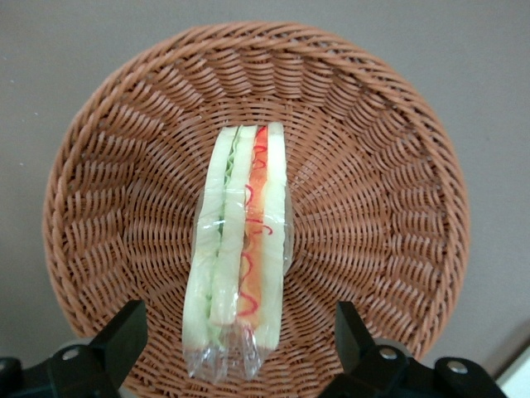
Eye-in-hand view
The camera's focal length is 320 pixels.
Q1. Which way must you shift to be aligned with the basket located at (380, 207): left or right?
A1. right

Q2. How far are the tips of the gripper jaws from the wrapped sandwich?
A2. approximately 2.5cm

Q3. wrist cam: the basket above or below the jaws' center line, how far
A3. 3.3cm up

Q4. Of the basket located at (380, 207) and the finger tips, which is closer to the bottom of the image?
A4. the finger tips

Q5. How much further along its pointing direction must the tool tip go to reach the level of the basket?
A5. approximately 10.1cm

